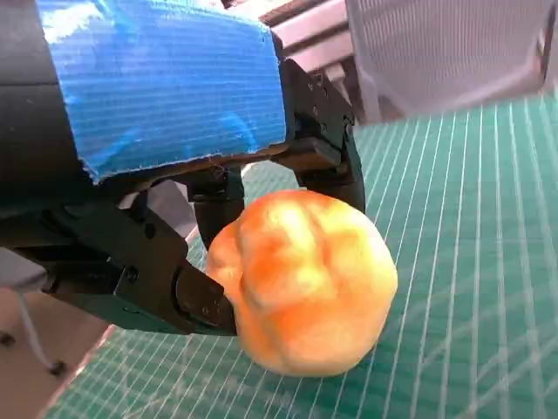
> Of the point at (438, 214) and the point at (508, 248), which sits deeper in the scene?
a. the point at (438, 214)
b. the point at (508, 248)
a.
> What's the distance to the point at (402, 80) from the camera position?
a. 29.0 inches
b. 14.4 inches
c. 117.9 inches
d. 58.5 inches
a.
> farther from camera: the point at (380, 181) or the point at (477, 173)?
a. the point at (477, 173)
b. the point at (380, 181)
b.
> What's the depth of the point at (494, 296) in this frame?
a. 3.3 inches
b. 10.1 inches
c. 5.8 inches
c.
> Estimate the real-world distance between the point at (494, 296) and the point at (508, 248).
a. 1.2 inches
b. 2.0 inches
a.
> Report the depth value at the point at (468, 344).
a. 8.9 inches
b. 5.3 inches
b.
